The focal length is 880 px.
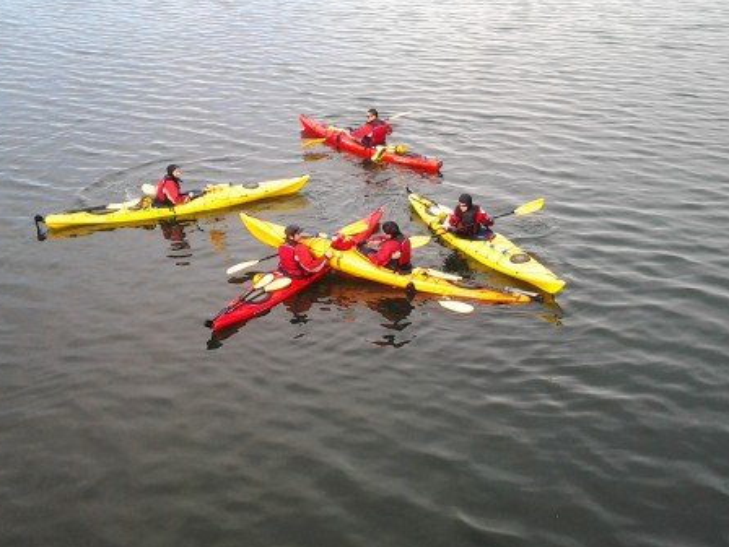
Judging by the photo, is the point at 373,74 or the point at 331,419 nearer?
the point at 331,419

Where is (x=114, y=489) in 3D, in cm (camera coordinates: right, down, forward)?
(-382, 330, 1382)

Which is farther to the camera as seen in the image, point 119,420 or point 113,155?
point 113,155

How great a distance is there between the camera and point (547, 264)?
19.5 m

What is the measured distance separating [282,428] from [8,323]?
285 inches

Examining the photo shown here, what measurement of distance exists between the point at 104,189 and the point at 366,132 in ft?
26.1

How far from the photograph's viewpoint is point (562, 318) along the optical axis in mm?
17363

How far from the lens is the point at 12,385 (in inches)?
650

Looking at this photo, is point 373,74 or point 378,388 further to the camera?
point 373,74

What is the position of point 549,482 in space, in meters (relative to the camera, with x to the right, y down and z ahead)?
(2.78, 3.14, 13.26)

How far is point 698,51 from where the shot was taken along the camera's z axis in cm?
3469

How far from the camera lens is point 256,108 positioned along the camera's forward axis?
32.4 meters

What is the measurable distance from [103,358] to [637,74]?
2368cm

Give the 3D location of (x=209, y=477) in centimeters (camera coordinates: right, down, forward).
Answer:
(-240, 316, 1390)

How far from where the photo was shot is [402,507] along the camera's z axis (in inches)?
513

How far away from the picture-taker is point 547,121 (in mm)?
28777

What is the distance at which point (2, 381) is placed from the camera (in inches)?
655

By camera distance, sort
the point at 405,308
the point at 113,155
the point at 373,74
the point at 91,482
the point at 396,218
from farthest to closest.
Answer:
the point at 373,74, the point at 113,155, the point at 396,218, the point at 405,308, the point at 91,482

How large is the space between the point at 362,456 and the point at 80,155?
1820 centimetres

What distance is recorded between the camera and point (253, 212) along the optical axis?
24.0 meters

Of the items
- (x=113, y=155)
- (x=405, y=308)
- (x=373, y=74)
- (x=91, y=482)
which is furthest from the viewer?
(x=373, y=74)

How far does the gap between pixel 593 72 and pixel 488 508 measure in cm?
2456

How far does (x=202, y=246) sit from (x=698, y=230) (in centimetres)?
1210
